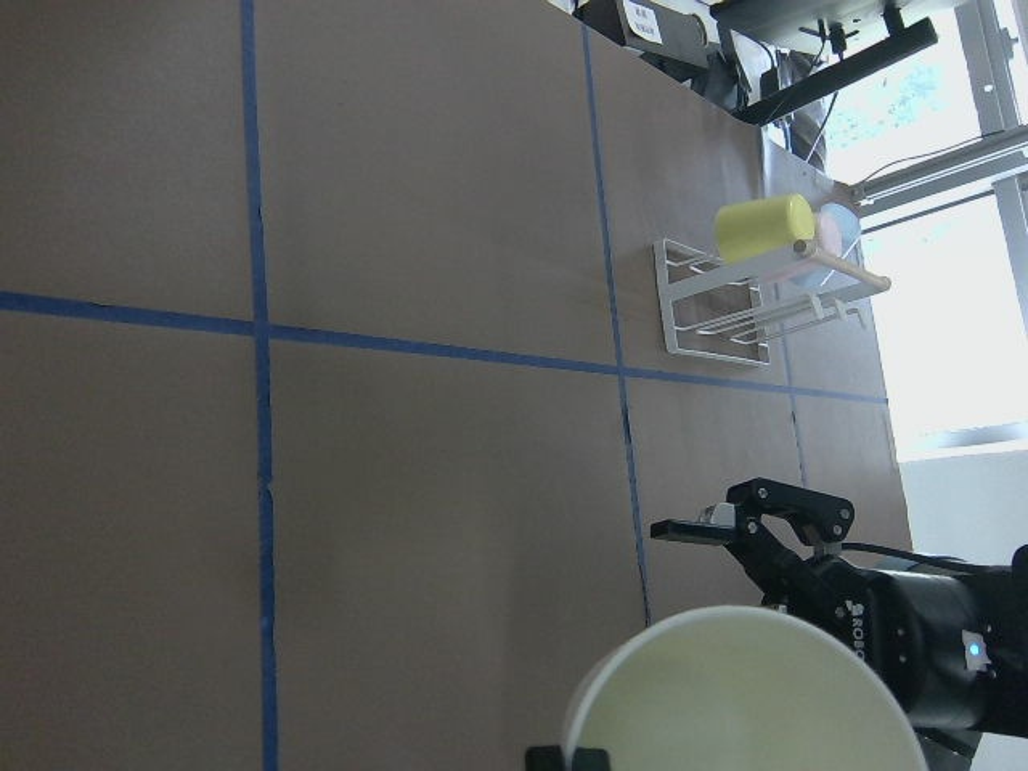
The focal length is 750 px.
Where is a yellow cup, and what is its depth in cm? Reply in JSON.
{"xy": [750, 228], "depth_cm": 78.6}
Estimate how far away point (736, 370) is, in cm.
95.4
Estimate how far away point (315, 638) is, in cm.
48.0
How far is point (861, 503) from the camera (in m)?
1.171
